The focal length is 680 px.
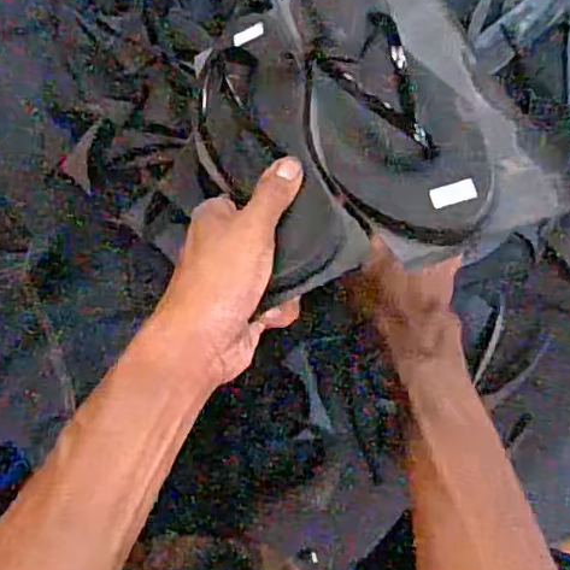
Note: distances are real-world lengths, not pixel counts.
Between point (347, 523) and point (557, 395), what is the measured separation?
26.0cm

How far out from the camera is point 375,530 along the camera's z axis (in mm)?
395

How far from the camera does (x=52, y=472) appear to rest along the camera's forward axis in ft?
1.069

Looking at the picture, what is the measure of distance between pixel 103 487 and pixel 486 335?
35.9 centimetres

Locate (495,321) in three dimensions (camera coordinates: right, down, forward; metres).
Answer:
(0.177, 0.030, 0.572)

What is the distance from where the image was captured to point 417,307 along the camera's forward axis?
1.423 ft

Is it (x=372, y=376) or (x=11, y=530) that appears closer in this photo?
(x=11, y=530)

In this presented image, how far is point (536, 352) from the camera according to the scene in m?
0.574

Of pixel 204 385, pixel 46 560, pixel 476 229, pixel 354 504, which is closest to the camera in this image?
pixel 46 560

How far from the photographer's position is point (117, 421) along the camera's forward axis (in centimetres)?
33.2

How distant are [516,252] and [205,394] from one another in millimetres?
322

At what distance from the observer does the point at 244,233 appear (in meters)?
0.372

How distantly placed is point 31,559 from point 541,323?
432mm

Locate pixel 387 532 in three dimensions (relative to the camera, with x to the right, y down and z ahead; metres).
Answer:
(0.058, 0.139, 0.393)

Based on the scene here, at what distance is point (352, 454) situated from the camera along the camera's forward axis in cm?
41.1

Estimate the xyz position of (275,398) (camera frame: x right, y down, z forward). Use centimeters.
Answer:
(-0.6, 6.9, 42.0)

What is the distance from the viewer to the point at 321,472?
410 mm

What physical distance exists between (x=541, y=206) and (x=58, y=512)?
0.436 meters

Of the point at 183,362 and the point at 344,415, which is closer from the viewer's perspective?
the point at 183,362

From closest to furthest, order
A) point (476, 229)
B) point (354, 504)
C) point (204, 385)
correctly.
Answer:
point (204, 385), point (354, 504), point (476, 229)

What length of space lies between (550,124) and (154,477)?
1.367ft

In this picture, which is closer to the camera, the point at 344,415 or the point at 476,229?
the point at 344,415

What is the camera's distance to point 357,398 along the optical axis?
420 mm
